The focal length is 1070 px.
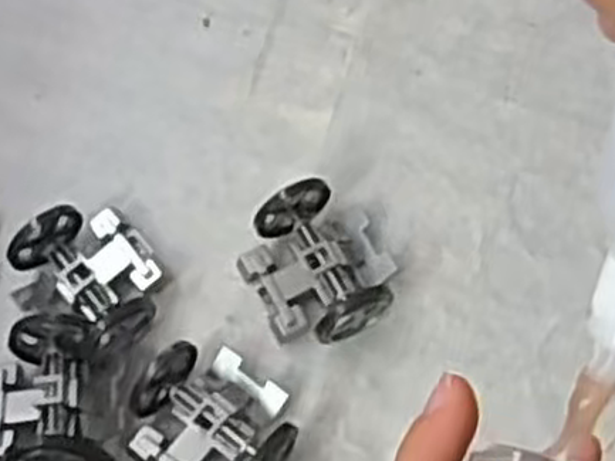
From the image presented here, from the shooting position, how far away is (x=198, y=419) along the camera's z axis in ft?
1.090

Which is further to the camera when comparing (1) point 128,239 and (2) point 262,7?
(2) point 262,7

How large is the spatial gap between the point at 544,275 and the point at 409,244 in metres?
0.046

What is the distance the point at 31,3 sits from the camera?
40.7cm

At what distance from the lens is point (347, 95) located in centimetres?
38.3

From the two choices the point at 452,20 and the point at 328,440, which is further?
the point at 452,20

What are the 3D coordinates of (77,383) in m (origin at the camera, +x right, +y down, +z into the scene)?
(-0.073, 0.048, 0.338)

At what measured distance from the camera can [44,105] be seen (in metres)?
0.390

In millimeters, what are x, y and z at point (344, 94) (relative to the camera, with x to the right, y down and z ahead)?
(13, -49, 384)

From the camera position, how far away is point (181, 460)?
1.084ft

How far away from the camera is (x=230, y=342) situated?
1.157ft

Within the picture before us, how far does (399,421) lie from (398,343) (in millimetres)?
25

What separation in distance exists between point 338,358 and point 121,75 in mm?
134

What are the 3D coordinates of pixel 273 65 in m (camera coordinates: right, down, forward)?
(-0.012, -0.060, 0.390)

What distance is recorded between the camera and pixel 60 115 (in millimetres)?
388

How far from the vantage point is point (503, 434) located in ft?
1.095

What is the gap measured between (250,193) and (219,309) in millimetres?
43

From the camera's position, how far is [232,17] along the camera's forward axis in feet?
1.301

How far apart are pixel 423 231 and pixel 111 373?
0.114m

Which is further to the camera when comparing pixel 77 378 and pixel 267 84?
pixel 267 84

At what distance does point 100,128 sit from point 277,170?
0.219 feet
